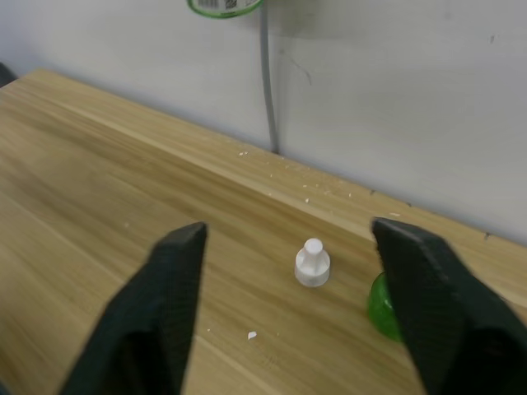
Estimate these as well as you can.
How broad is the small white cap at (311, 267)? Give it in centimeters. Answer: 2.5 cm
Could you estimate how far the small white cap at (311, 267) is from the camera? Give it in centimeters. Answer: 24.0 cm
